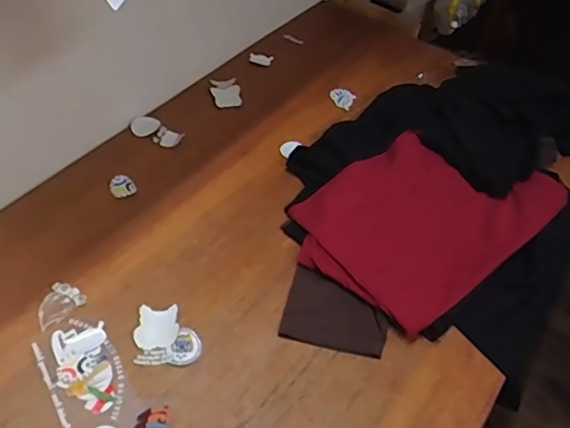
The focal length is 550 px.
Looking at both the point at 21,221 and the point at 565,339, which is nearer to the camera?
the point at 21,221

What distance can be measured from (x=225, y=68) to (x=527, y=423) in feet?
4.527

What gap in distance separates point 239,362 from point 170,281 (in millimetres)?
192

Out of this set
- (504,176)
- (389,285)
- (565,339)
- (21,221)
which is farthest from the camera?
(565,339)

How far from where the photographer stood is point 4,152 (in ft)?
3.404

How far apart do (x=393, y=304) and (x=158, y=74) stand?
758mm

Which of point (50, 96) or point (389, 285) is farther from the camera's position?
point (50, 96)

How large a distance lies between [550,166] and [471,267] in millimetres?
356

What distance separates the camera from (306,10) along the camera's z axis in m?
1.603

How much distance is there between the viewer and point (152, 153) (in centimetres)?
116.3

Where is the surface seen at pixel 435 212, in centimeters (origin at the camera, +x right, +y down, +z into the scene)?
(29.0, -0.3, 105.6)

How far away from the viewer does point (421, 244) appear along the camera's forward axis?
3.292ft

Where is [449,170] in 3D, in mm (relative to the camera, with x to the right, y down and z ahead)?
(336, -89, 1125)

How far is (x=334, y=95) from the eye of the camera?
1.349m

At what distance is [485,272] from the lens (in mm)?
1013

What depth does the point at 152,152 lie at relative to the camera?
116.6cm

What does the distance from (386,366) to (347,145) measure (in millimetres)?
458

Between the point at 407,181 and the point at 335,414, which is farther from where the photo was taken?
the point at 407,181

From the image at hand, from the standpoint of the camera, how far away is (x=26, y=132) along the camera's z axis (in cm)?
105.4

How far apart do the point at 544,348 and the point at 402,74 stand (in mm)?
1060

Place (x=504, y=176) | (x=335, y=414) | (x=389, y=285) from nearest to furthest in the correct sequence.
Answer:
(x=335, y=414) → (x=389, y=285) → (x=504, y=176)

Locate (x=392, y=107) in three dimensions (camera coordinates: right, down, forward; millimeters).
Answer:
(233, -230, 1190)

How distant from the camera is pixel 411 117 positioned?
3.819 feet
